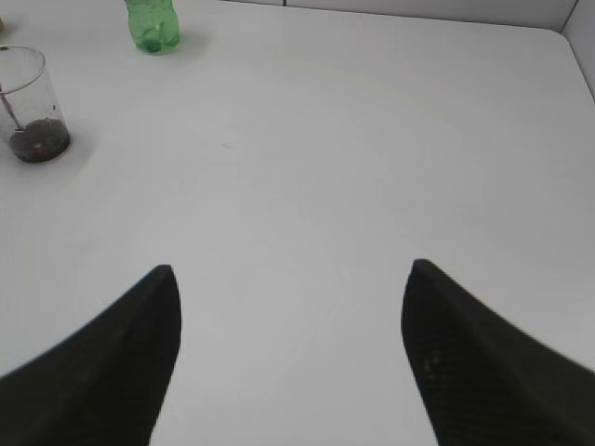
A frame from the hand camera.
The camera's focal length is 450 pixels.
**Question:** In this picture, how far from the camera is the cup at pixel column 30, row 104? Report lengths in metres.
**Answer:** approx. 0.392 metres

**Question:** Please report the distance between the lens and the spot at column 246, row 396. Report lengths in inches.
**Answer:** approx. 12.2 inches

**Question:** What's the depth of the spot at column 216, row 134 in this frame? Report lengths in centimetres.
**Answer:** approx. 47.6 centimetres

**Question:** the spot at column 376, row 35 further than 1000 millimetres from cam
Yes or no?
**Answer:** no

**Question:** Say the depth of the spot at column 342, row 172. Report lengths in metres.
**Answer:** approx. 0.445 metres

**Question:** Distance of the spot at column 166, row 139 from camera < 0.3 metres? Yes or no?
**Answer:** no

